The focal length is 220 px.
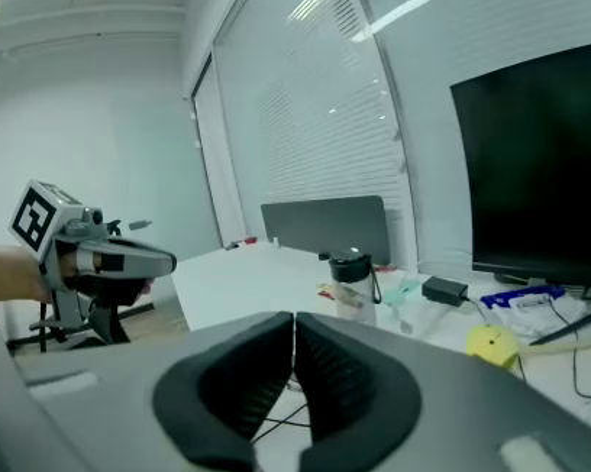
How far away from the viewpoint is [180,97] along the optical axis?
2.049m

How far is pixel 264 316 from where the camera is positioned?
10.7 cm

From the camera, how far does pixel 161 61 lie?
72.82 inches

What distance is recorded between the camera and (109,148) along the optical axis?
1.709m

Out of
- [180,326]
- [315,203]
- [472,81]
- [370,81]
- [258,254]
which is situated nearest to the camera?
[472,81]

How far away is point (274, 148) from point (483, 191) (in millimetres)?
963

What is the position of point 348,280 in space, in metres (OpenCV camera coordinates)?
(0.085, 0.073, 0.350)

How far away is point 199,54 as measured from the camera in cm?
155.4

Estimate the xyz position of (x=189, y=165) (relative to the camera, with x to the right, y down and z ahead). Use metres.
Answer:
(-1.194, -0.762, 2.201)

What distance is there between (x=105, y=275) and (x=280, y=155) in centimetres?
98.8

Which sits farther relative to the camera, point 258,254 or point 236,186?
point 236,186

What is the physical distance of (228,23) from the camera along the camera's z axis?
1.107 metres

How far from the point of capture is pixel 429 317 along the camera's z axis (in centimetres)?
41.9

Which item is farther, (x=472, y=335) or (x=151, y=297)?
(x=151, y=297)

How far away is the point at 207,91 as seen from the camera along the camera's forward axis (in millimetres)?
1748

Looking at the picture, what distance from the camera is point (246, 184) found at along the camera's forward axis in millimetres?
1449

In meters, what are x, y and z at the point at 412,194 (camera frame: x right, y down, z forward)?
(0.341, -0.114, 0.585)

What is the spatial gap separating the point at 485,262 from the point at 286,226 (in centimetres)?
88.7

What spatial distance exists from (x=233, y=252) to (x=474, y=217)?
1.216 meters

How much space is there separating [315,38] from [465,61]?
59.2 cm

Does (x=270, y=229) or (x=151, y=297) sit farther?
(x=151, y=297)

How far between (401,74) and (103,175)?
2563 mm

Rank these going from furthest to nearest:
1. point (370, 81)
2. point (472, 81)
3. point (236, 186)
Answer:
1. point (236, 186)
2. point (370, 81)
3. point (472, 81)
